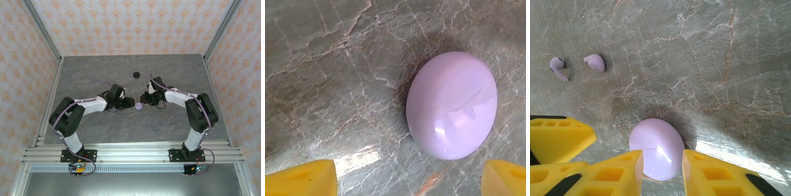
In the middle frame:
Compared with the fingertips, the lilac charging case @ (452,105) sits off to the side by 1.8 cm to the right.
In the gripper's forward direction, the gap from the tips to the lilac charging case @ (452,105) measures 3.5 cm.
